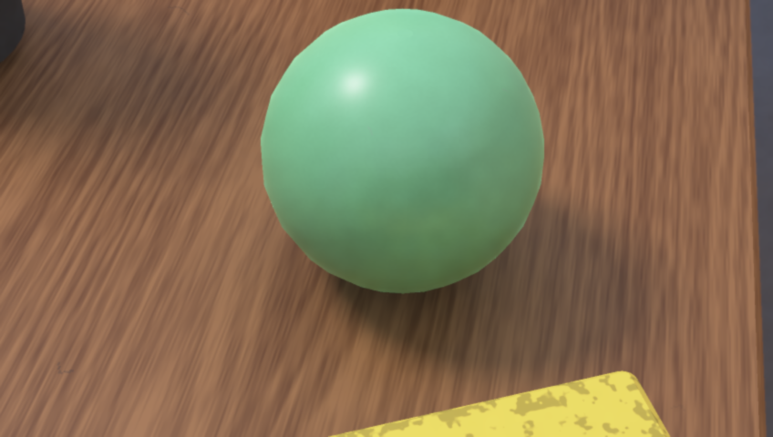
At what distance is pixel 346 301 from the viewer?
314 millimetres

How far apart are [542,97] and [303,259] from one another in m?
0.10

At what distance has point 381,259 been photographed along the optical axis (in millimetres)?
282

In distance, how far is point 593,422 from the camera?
0.26 meters

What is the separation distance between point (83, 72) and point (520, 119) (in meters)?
0.16

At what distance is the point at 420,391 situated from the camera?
0.29 metres

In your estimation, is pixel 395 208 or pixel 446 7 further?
pixel 446 7

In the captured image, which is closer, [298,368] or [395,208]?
[395,208]

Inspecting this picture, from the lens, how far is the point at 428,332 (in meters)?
0.31

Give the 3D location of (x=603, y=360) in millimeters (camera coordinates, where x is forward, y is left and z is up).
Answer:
(301, -51, -33)

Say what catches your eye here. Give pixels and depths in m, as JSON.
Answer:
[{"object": "ball", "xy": [402, 150], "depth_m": 0.271}]

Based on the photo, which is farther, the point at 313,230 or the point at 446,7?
the point at 446,7

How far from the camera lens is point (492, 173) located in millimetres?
278

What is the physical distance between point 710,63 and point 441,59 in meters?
0.14

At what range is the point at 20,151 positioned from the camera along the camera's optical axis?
35.5 centimetres

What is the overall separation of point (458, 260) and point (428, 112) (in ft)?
0.12

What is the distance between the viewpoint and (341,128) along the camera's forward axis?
0.27 m

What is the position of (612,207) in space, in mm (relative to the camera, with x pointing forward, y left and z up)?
(341, -60, 3)
